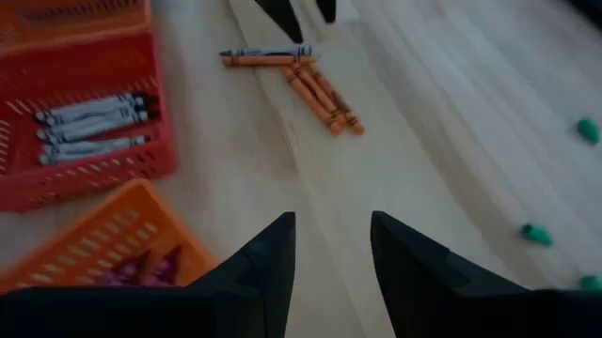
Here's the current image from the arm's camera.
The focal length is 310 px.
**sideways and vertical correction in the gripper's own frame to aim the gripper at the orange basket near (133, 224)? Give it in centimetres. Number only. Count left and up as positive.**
12.2, -4.7

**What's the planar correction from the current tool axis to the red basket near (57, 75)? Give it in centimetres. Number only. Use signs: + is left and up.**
21.2, 4.1

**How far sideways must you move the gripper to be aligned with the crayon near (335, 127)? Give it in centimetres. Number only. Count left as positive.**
-1.7

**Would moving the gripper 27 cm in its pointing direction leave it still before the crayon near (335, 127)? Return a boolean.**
false

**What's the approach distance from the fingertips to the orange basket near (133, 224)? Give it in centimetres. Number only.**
7.7

